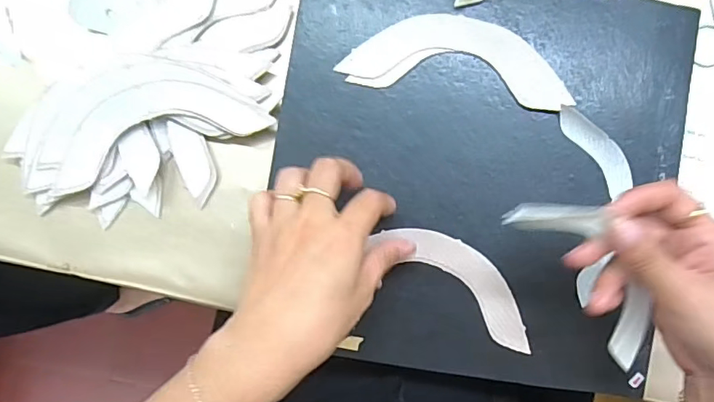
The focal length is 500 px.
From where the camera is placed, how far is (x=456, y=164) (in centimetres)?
37.1

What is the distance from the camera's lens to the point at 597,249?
274 millimetres

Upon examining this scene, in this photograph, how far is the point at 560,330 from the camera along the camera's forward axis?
14.17 inches

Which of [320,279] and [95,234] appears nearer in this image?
[320,279]

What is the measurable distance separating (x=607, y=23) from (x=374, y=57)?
178 millimetres

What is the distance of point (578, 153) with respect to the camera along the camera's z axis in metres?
0.36

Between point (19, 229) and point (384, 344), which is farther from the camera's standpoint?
point (19, 229)

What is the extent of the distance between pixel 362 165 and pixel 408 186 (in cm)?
3.7

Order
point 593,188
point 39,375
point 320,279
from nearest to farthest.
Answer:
point 320,279 → point 593,188 → point 39,375

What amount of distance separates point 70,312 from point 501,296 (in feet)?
2.83

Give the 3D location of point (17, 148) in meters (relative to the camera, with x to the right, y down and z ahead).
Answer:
(-0.240, -0.036, 0.404)

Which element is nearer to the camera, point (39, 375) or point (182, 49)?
point (182, 49)

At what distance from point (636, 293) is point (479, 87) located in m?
0.18

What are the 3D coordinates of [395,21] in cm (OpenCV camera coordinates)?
(3.1, -13.2, 37.6)

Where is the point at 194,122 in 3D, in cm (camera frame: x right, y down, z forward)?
(-11.6, -5.7, 39.6)

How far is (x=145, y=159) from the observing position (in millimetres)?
401

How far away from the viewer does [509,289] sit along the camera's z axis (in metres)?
0.36

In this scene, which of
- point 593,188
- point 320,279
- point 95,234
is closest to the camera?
point 320,279

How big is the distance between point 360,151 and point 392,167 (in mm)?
26

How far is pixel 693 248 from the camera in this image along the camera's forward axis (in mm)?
255

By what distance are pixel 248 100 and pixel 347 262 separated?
0.16 m

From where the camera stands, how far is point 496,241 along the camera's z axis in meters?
0.37

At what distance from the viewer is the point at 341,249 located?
0.29 meters
